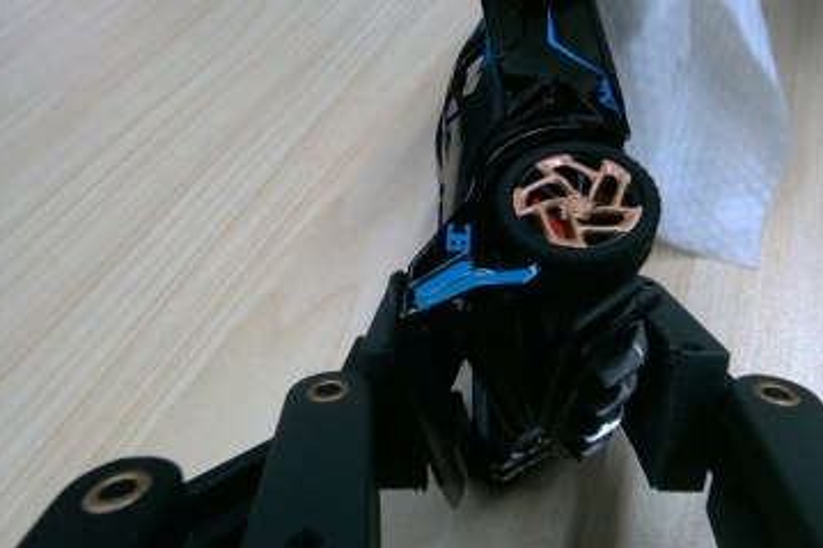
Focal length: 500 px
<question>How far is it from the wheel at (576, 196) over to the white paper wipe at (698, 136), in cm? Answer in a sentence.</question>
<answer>A straight line from the wheel at (576, 196) to the white paper wipe at (698, 136) would be 10 centimetres long.</answer>
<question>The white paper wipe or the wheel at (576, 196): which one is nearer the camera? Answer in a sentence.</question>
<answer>From the camera's viewpoint, the closer of the white paper wipe and the wheel at (576, 196) is the wheel.</answer>
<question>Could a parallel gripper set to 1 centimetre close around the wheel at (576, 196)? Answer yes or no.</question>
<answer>No.</answer>
